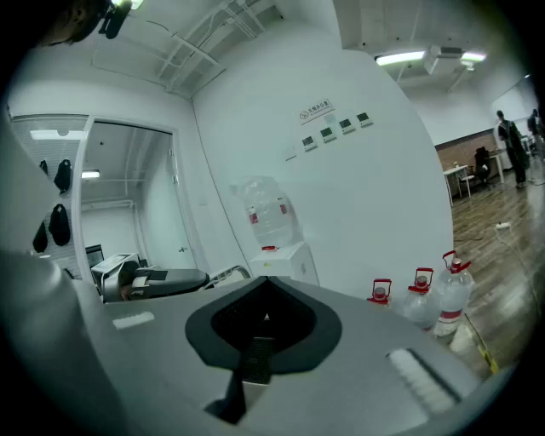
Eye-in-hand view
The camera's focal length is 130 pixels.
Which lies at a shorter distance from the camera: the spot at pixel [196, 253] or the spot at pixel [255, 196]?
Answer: spot at pixel [255, 196]
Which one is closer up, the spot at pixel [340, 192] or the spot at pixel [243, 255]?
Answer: spot at pixel [340, 192]
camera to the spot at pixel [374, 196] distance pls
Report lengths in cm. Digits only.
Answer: 61.2
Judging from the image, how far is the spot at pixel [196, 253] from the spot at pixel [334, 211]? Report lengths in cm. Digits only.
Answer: 118.6
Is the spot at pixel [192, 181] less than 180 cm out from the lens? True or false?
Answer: true
